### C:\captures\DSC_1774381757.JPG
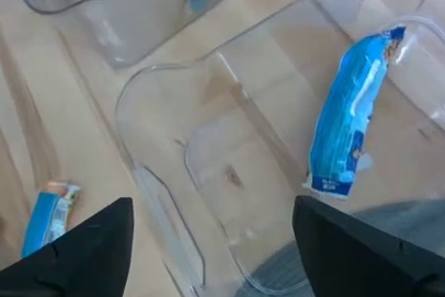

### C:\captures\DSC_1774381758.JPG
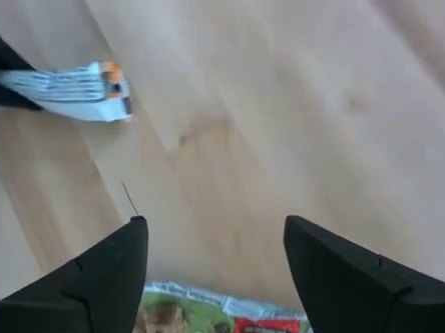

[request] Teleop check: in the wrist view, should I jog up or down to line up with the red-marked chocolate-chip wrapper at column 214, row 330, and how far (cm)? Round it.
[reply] down by 7
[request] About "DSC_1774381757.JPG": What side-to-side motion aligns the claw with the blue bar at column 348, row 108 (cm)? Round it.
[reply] right by 10
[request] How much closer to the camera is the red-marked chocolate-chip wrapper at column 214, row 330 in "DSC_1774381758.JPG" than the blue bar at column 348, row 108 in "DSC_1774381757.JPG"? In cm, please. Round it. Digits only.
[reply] 9
